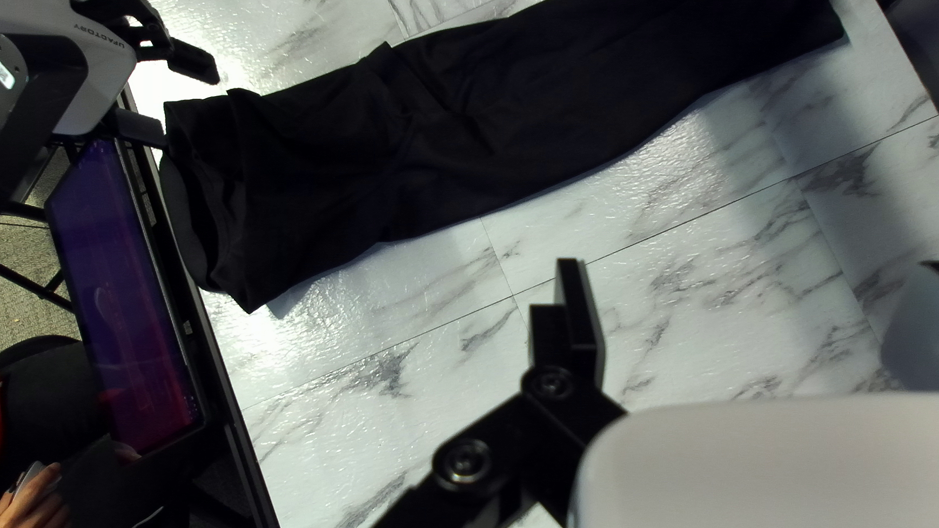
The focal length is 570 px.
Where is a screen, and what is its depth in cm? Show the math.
Pixel: (123, 302)
Opposite edges: (76, 162), (164, 443)
Size in the image = √((164 - 76)² + (443 - 162)²) = 294 px
Physical size ≈ 35.0 cm
Depth = focal length × physical size / size in the image = 570 × 35.0 / 294 = 67.9 cm
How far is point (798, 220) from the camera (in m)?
0.57
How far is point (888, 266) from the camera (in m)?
0.55
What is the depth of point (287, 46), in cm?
63.3
